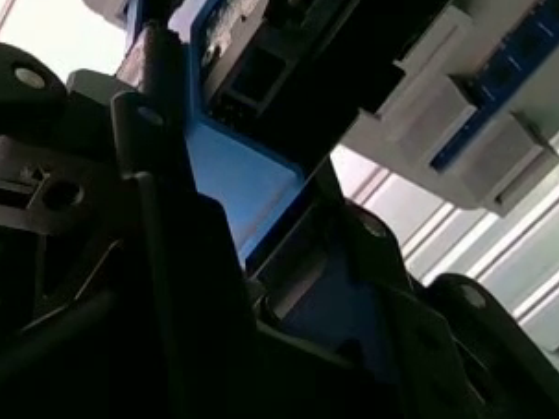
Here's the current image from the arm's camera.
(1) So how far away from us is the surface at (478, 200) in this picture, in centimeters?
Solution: 32.3 centimeters
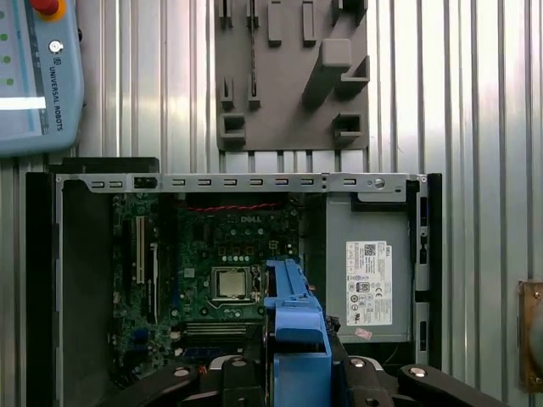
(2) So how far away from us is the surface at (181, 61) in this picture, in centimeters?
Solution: 45.6 centimeters
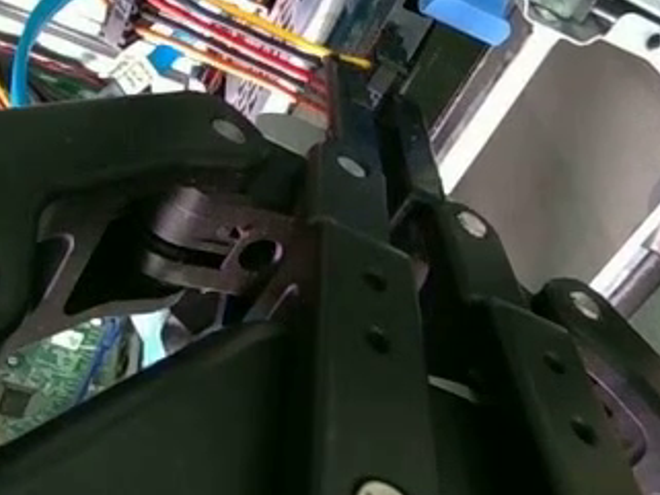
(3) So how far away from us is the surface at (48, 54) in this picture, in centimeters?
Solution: 30.5 centimeters
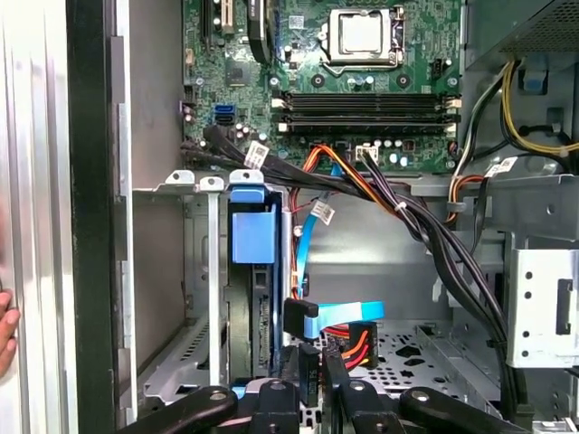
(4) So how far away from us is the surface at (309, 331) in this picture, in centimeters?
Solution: 13.2 centimeters
